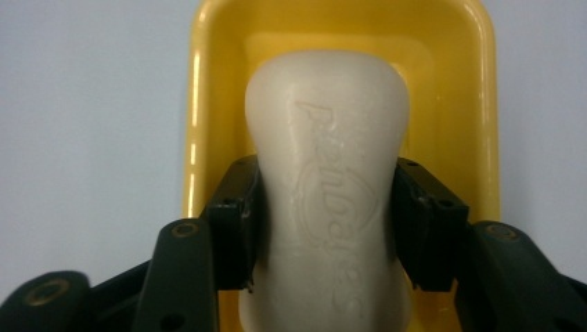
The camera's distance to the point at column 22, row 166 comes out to 12 cm.
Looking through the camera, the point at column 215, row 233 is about 7 cm away.
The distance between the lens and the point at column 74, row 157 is 12 cm.
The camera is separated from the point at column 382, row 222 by 8 cm.
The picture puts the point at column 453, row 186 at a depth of 10 cm.
